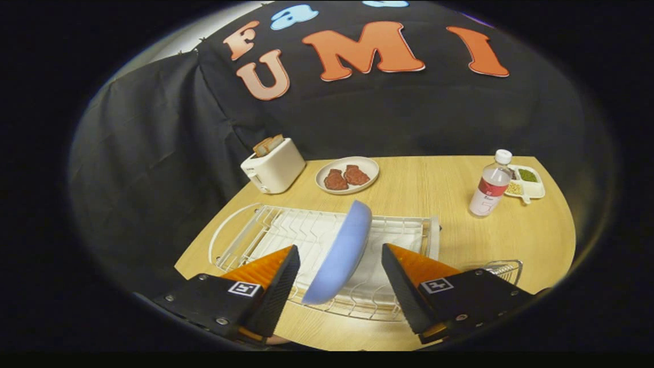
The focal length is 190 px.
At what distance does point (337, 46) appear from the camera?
0.405m

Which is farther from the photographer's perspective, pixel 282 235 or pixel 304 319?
pixel 282 235

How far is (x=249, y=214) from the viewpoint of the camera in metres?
0.581

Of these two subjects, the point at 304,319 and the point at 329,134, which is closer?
the point at 304,319

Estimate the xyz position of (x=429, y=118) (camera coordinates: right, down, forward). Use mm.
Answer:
(306, -227, 468)

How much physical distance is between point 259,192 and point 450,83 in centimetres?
75.8

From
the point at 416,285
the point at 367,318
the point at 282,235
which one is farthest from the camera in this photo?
the point at 282,235

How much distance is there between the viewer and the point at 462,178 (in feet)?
1.289

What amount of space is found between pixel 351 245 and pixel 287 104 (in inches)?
25.79

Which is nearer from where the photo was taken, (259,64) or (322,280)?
(322,280)

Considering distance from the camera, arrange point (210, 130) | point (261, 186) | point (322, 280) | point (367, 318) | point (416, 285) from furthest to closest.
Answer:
point (210, 130)
point (261, 186)
point (367, 318)
point (322, 280)
point (416, 285)

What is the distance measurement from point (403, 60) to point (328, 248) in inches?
22.94

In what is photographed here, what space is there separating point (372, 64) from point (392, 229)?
49.9cm

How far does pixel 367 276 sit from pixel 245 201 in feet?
1.768

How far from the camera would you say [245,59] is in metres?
0.535

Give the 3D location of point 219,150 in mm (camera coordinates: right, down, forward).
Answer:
(-588, -206, 889)

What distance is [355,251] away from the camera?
0.527 feet

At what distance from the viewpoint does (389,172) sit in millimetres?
517

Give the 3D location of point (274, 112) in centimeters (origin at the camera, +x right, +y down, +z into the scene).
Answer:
(-21.4, -33.3, 69.3)

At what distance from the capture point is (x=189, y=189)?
808 mm

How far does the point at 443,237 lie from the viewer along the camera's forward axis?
0.305 m

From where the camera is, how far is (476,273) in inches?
2.50

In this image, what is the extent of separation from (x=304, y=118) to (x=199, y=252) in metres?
0.696
